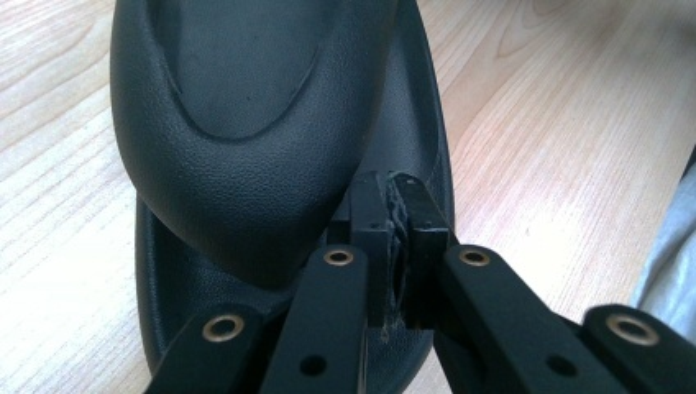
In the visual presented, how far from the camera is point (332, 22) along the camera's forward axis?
3.50 inches

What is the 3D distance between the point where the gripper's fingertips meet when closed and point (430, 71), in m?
0.077

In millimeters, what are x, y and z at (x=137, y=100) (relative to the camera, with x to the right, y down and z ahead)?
(-45, -21, 76)

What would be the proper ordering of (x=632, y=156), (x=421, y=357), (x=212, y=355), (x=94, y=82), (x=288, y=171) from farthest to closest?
(x=632, y=156)
(x=94, y=82)
(x=421, y=357)
(x=288, y=171)
(x=212, y=355)

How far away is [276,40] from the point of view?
0.087 metres

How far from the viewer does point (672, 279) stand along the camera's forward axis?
18.6cm

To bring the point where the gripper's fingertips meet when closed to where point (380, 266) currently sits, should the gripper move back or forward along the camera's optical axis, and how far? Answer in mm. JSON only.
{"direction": "back", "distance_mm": 34}

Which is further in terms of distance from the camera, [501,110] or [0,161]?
[501,110]

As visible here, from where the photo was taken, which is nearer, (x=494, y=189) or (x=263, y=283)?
(x=263, y=283)

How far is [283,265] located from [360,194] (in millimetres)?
27

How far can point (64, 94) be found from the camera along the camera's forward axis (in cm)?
12.8

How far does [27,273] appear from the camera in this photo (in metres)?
0.112

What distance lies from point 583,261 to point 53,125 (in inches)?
9.10

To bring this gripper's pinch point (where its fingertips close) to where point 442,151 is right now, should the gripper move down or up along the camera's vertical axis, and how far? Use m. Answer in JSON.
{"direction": "up", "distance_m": 0.020}

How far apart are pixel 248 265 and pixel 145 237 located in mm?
38

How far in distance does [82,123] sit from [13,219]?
38 millimetres

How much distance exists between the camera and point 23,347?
0.354 ft

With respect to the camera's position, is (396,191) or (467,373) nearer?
(467,373)

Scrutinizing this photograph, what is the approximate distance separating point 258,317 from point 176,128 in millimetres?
43

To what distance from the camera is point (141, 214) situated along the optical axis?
0.118m

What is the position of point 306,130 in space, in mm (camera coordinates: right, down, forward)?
(-10, -15, 83)

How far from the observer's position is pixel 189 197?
7.7 cm

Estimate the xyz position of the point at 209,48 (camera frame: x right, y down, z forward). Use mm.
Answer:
(-33, -35, 84)

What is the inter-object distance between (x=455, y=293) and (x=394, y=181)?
4.0cm

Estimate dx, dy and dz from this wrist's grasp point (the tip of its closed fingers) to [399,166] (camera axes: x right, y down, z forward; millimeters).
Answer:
(9, -13, 21)

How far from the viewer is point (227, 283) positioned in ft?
0.348

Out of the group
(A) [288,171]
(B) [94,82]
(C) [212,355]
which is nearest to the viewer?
(C) [212,355]
